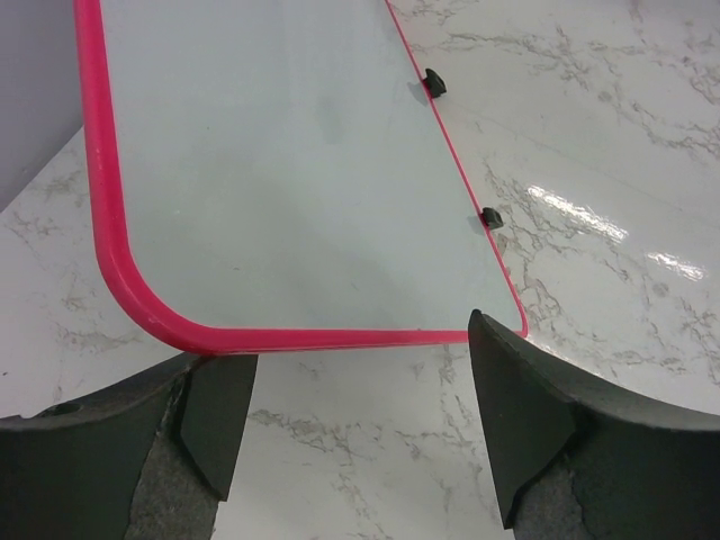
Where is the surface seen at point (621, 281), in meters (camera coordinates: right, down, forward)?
(0.213, 0.008, 0.365)

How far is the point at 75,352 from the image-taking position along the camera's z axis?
1.175 feet

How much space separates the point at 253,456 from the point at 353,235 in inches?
8.58

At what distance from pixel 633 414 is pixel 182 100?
0.480ft

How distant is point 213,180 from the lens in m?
0.137

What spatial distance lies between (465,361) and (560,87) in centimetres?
28.7

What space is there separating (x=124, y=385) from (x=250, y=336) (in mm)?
37

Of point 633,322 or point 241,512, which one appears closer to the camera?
point 241,512

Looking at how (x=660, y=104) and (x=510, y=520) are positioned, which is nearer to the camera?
(x=510, y=520)

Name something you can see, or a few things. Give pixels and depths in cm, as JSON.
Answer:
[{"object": "whiteboard", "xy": [281, 168], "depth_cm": 17.2}]

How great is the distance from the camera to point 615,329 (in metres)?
0.353

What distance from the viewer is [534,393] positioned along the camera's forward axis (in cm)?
9.4

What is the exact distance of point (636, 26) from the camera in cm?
44.9

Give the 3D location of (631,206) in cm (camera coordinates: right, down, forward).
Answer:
(23.5, -5.8, 38.6)

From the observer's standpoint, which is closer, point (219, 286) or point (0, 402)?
point (219, 286)

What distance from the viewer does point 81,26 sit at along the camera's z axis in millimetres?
119

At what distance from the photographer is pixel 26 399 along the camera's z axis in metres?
0.347

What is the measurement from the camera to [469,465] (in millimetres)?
325
